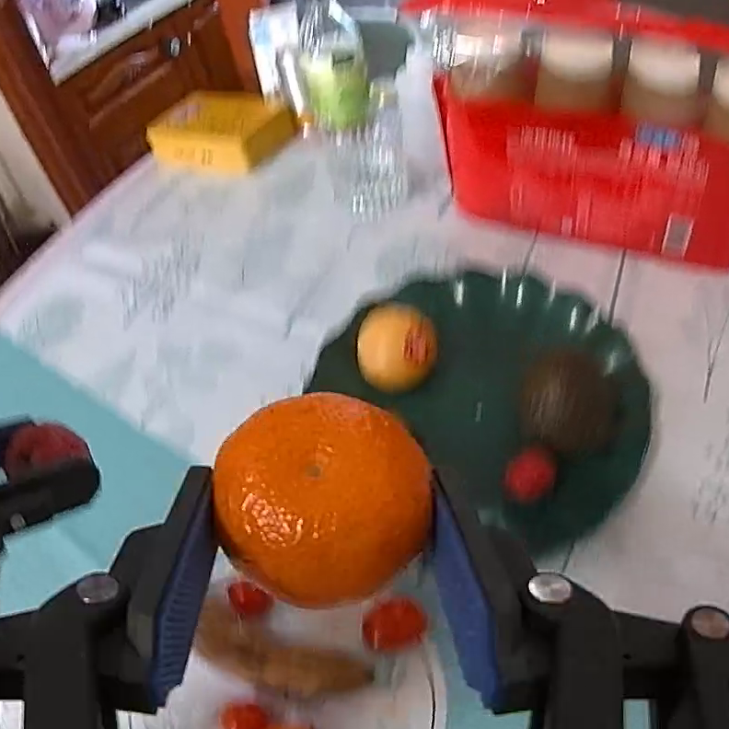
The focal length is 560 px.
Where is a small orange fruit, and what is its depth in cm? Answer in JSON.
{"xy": [399, 337], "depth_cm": 38.2}
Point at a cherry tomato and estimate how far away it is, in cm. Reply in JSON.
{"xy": [393, 624], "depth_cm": 28.1}
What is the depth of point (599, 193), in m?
0.410
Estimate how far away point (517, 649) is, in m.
0.067
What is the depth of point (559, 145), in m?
0.389
